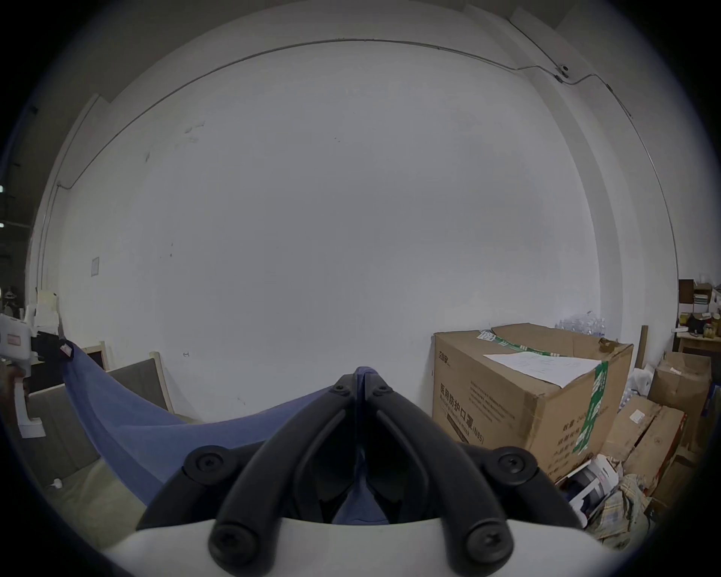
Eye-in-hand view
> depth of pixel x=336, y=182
~0.876 m
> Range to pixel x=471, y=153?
~0.879 m
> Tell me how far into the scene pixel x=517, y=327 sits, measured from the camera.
~0.818 m
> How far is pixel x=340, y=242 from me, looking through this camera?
~0.874 m
